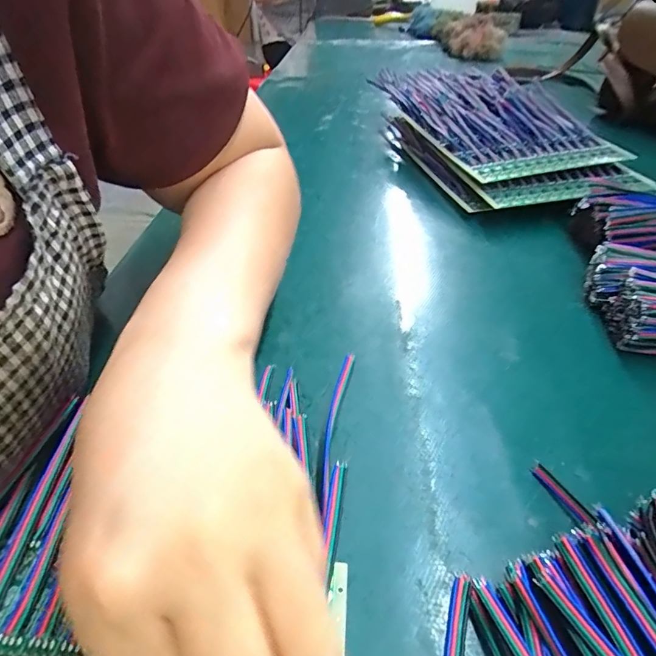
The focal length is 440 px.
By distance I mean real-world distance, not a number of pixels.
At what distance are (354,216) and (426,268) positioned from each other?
0.276 feet

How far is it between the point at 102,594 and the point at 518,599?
0.14m

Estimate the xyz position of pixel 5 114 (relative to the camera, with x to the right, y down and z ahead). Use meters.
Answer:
(-0.112, -0.074, 0.153)

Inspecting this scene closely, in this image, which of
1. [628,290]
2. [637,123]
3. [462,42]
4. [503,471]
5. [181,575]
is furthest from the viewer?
[462,42]

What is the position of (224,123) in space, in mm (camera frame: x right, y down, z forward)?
(-57, -113, 242)

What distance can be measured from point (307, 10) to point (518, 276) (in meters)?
1.64

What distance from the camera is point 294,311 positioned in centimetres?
30.1

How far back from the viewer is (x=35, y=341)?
16.1cm

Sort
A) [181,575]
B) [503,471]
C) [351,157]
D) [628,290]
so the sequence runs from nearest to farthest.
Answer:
1. [181,575]
2. [503,471]
3. [628,290]
4. [351,157]

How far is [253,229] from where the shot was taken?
0.26 m

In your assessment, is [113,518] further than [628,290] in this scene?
No

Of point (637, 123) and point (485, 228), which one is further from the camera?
point (637, 123)

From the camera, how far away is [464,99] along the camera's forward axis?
0.49 m

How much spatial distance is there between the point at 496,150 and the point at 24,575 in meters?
0.48

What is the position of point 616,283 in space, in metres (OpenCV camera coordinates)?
(0.190, -0.029, 0.289)

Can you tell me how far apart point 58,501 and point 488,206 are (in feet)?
1.22

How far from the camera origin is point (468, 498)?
0.663ft

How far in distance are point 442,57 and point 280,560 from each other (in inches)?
41.72

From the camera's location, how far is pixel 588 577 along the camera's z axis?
154 millimetres

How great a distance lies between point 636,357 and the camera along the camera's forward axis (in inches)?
10.61

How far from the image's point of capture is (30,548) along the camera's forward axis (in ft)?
0.59

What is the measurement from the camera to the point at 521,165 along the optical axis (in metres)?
0.41

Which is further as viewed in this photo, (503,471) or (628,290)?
(628,290)
